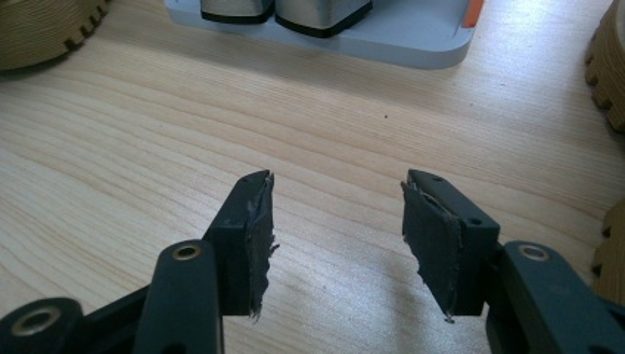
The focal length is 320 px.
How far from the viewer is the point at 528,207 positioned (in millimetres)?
134

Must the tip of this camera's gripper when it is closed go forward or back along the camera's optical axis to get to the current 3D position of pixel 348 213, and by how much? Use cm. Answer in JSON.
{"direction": "forward", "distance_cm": 3.0}

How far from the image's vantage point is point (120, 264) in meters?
0.139

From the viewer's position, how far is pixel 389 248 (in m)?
0.130

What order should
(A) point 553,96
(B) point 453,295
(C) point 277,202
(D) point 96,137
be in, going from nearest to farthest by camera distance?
(B) point 453,295
(C) point 277,202
(A) point 553,96
(D) point 96,137

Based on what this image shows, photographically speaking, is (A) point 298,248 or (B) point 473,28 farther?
(B) point 473,28

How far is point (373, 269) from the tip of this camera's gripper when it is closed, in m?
0.037

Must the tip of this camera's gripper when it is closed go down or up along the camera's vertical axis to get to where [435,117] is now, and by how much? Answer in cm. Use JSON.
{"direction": "up", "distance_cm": 3.8}

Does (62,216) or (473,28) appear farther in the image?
(473,28)

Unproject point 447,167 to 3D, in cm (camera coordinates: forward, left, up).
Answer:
(15.0, -6.4, 0.4)

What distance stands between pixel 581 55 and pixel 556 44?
0.015 metres

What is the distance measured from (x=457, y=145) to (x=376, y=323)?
9.4cm

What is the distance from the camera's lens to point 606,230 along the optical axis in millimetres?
123

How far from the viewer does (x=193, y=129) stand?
0.185 metres

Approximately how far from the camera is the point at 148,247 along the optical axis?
0.467 feet

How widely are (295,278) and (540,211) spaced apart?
105 mm

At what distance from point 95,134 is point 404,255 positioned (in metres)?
0.188

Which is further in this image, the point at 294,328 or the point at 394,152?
the point at 394,152

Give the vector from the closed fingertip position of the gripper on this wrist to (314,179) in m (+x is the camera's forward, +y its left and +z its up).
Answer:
(0.042, 0.007, 0.005)

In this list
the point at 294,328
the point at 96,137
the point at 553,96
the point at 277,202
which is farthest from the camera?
the point at 96,137

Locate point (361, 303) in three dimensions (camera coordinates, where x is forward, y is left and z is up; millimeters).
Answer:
(119, -19, -47)

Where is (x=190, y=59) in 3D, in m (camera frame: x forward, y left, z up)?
(0.228, 0.086, 0.083)

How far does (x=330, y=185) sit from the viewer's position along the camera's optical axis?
5.97 inches

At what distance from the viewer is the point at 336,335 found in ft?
0.373

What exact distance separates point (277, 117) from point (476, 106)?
0.356 feet

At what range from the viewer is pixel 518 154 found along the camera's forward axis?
0.150m

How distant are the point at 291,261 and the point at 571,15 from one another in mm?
241
